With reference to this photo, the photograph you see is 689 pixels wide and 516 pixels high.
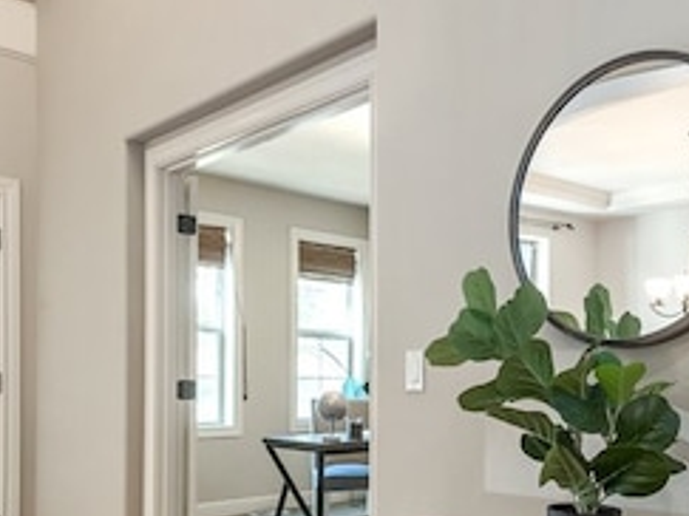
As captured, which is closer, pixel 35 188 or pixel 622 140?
pixel 622 140

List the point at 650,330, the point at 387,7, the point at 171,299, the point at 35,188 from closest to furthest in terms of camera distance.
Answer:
the point at 650,330 < the point at 387,7 < the point at 171,299 < the point at 35,188

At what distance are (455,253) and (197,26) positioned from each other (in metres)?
1.59

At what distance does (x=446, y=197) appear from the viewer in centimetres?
210

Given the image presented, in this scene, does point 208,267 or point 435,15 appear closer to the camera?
point 435,15

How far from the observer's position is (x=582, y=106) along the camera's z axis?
1788mm

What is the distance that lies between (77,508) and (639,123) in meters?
3.05

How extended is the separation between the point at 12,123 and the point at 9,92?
155 millimetres

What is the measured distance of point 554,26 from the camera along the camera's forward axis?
1.89 meters

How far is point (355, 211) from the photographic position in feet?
23.4

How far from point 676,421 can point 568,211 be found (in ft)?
1.96

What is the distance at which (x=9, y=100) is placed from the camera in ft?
14.2

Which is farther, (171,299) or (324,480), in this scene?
(324,480)

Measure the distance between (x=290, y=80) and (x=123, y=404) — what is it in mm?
1514

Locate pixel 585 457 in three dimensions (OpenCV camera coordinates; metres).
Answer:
(0.50, 0.41, 1.56)

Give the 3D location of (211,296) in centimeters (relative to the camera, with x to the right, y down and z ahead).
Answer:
(-99, 32, 628)

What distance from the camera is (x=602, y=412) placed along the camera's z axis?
139 centimetres

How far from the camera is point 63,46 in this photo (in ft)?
13.6

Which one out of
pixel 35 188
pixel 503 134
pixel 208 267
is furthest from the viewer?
pixel 208 267

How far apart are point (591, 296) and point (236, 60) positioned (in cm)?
171

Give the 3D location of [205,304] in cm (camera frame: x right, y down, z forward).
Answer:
(-103, 39, 626)

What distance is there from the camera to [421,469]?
2.07 m

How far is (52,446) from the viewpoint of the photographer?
3.93 metres
